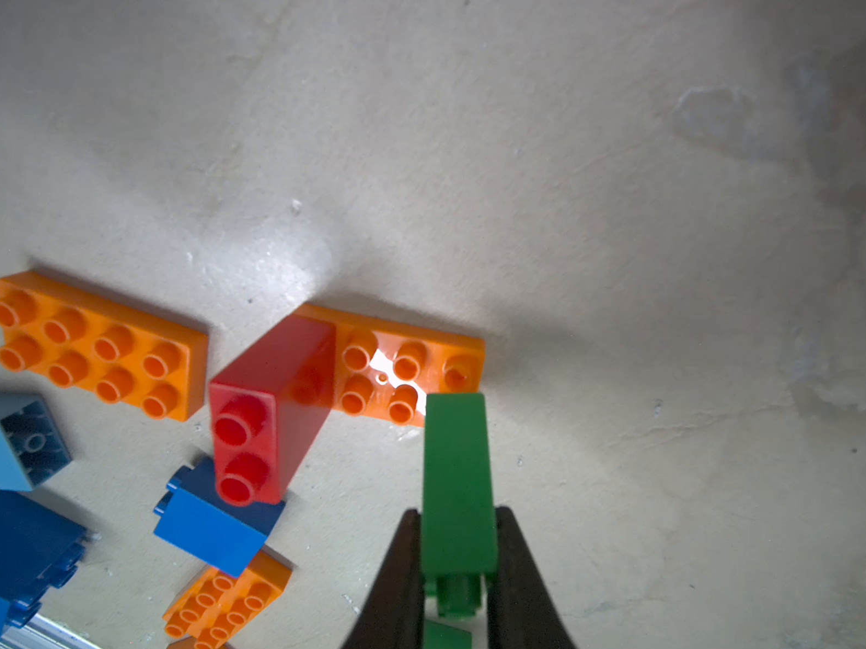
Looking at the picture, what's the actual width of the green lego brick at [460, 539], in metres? The estimated width of the green lego brick at [460, 539] is 0.016 m.
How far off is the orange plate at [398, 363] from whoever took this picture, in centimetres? The estimated depth of the orange plate at [398, 363] from the camera is 11.9 cm.
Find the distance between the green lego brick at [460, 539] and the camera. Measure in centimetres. In this image, the depth of the green lego brick at [460, 539] is roughly 8.0 cm.
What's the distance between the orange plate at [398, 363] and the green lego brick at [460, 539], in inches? The segment joining the orange plate at [398, 363] and the green lego brick at [460, 539] has a length of 2.1 in.
